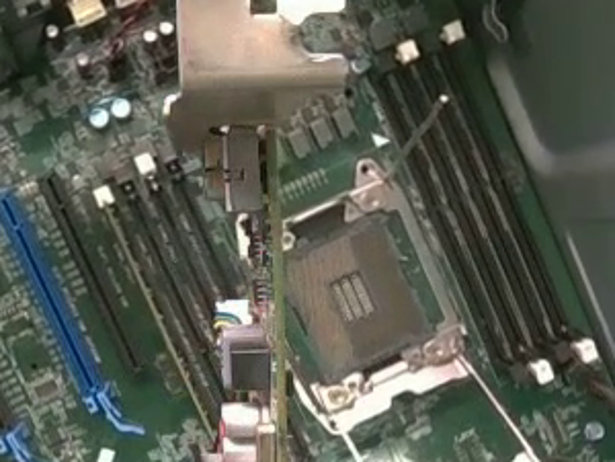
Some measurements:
Q: How far away from the viewer does the processor socket at column 367, row 290 sit? Measure in metres. Answer in a sentence.
A: The processor socket at column 367, row 290 sits about 0.349 m away.
Q: So how far away from us is the surface at column 308, row 446 in this picture? Measure in metres. Tell me briefly.
A: About 0.344 m from the camera.
Q: Camera-to-surface at column 156, row 397 range? Measure in metres. Tell me briefly.
A: Close to 0.333 m.
Q: Measure the straight-line distance from the surface at column 294, row 259 to the processor socket at column 367, row 290. Measure in metres. Tell me briefly.
A: approx 0.034 m
Q: Let me know the depth of the surface at column 589, row 46. Measure in metres. Tell me briefly.
A: 0.292 m from the camera.
